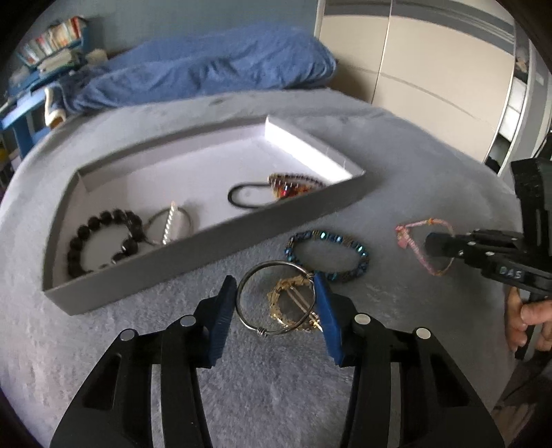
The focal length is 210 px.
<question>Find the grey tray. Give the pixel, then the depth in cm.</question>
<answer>(x=206, y=241), 12.7 cm</answer>
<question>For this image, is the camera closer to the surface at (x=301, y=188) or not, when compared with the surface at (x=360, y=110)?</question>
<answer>Yes</answer>
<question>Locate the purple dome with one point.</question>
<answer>This photo doesn't show any purple dome.</answer>
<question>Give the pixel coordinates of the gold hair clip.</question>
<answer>(x=293, y=303)</answer>
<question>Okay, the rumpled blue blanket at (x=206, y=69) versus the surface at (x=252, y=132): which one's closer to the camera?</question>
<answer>Going with the surface at (x=252, y=132).</answer>
